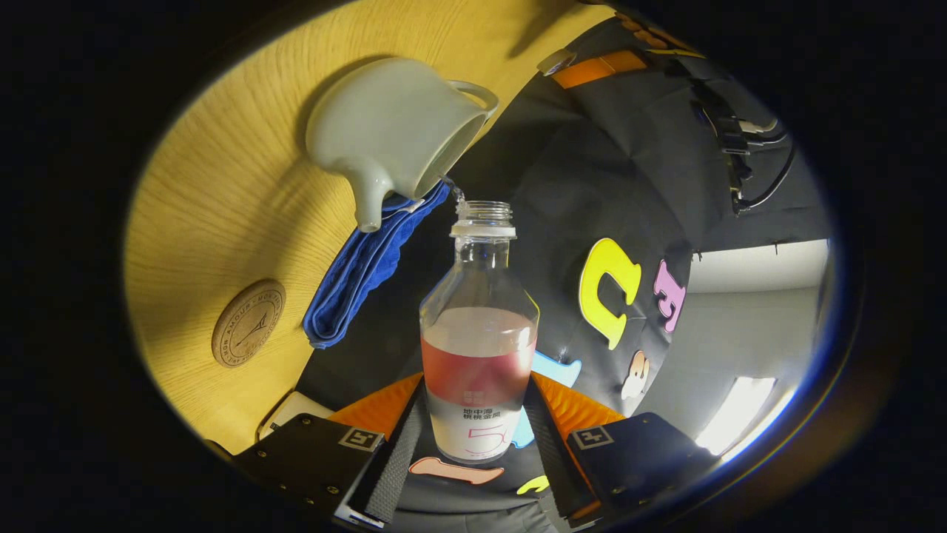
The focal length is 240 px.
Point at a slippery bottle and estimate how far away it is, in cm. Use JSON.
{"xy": [478, 308], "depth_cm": 9.7}
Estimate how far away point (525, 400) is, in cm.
11.9
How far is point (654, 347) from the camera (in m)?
0.815
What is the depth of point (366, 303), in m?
0.446
